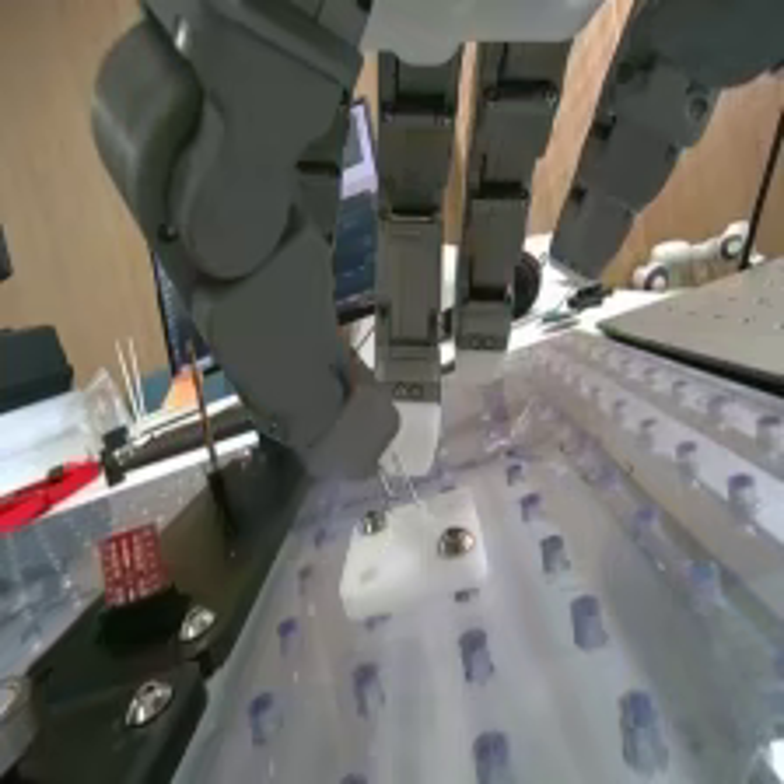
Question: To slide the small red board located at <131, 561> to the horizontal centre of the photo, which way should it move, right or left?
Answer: Right.

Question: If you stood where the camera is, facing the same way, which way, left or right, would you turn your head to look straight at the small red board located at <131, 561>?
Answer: Left.

